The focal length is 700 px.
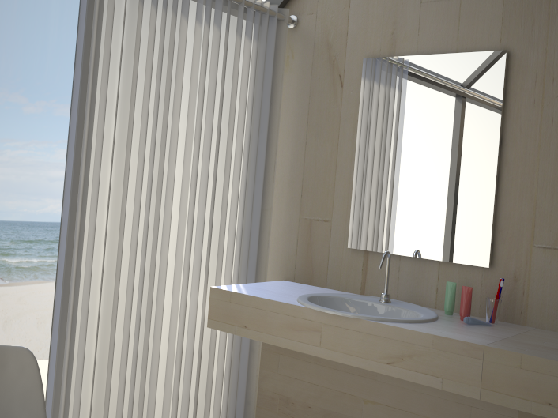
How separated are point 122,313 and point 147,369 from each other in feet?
1.01

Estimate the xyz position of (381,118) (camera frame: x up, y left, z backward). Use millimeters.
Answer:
(406, -456, -3129)

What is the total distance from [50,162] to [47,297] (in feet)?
8.20

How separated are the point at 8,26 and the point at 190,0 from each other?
10462mm

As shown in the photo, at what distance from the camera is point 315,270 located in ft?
11.0

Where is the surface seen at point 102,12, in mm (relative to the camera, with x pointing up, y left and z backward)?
(736, 661, -2564)

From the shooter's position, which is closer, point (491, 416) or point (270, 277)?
point (491, 416)

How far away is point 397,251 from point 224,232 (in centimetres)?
76

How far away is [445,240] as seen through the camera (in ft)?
9.63

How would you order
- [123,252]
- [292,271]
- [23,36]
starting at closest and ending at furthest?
1. [123,252]
2. [292,271]
3. [23,36]

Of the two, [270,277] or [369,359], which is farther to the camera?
[270,277]

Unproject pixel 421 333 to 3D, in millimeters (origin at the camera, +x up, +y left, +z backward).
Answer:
(-427, -487, -2440)

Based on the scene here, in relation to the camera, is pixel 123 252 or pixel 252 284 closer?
pixel 123 252

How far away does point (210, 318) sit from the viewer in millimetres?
3027

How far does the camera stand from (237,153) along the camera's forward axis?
10.5 ft

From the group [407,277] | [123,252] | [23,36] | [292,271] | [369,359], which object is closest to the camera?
[369,359]

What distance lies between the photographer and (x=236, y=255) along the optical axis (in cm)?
327

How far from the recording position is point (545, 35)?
2.73 meters

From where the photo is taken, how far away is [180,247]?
2.95 meters

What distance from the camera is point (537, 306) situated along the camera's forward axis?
273 cm

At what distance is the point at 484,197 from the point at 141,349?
1.51 metres

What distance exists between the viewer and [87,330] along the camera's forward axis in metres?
2.65

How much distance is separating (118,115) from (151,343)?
950 mm
